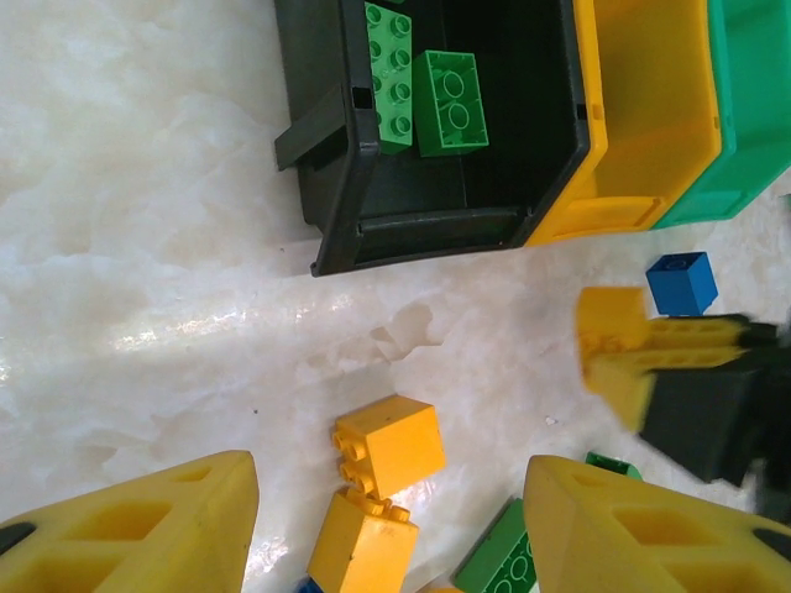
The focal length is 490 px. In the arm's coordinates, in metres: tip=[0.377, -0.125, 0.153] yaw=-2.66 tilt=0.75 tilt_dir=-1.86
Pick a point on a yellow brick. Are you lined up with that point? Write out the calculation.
Yellow brick: pixel (388, 441)
Going straight down, the gripper lands at: (216, 395)
Offset right in the picture ≈ 0.068 m
Offset up in the picture ≈ -0.021 m
Picture right, in the arm's axes = (cos(yaw), sin(yaw)) = (cos(-2.66), sin(-2.66)) = (-0.886, -0.463)
Picture up, in the arm's axes = (-sin(yaw), cos(yaw)) = (0.463, -0.886)
Move = offset right × picture right + offset up × picture up = 0.068 × (-0.886, -0.463) + (-0.021) × (0.463, -0.886) = (-0.070, -0.013) m
New position = tip + move = (0.377, -0.125) + (-0.070, -0.013) = (0.307, -0.138) m
Distance to move = √((-0.070)² + (-0.013)²) = 0.071 m
Lined up (within 0.02 m)? 0.071 ≥ 0.02, so no
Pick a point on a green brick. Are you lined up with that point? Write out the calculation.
Green brick: pixel (449, 105)
Going straight down, the gripper lands at: (216, 395)
Offset right in the picture ≈ 0.106 m
Offset up in the picture ≈ 0.145 m
Picture right, in the arm's axes = (cos(yaw), sin(yaw)) = (cos(-2.66), sin(-2.66)) = (-0.886, -0.463)
Picture up, in the arm's axes = (-sin(yaw), cos(yaw)) = (0.463, -0.886)
Move = offset right × picture right + offset up × picture up = 0.106 × (-0.886, -0.463) + 0.145 × (0.463, -0.886) = (-0.027, -0.178) m
New position = tip + move = (0.377, -0.125) + (-0.027, -0.178) = (0.350, -0.303) m
Distance to move = √((-0.027)² + (-0.178)²) = 0.180 m
Lined up (within 0.02 m)? 0.180 ≥ 0.02, so no
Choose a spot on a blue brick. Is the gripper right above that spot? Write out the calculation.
Blue brick: pixel (682, 283)
Going straight down, the gripper lands at: (216, 395)
Offset right in the picture ≈ 0.328 m
Offset up in the picture ≈ 0.064 m
Picture right, in the arm's axes = (cos(yaw), sin(yaw)) = (cos(-2.66), sin(-2.66)) = (-0.886, -0.463)
Picture up, in the arm's axes = (-sin(yaw), cos(yaw)) = (0.463, -0.886)
Move = offset right × picture right + offset up × picture up = 0.328 × (-0.886, -0.463) + 0.064 × (0.463, -0.886) = (-0.261, -0.209) m
New position = tip + move = (0.377, -0.125) + (-0.261, -0.209) = (0.116, -0.334) m
Distance to move = √((-0.261)² + (-0.209)²) = 0.334 m
Lined up (within 0.02 m)? 0.334 ≥ 0.02, so no
